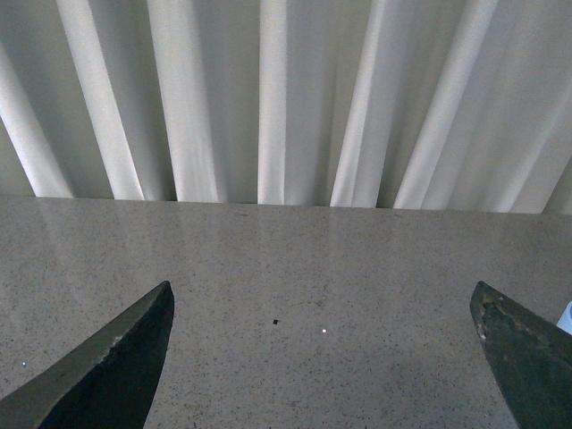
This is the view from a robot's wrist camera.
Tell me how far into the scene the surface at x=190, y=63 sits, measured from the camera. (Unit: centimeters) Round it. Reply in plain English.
About 52 centimetres from the camera.

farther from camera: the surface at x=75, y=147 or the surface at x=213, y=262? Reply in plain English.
The surface at x=75, y=147 is farther.

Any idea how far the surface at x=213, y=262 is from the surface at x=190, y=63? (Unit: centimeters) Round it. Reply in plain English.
Roughly 29 centimetres.

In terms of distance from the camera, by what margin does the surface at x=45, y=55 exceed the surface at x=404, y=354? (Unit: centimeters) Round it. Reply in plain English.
By about 16 centimetres.

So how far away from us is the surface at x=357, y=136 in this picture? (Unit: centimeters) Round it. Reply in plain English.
Close to 58 centimetres.

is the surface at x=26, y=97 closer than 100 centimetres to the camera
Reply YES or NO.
YES

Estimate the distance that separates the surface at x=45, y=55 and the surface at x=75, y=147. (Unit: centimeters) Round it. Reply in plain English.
The distance is about 16 centimetres.

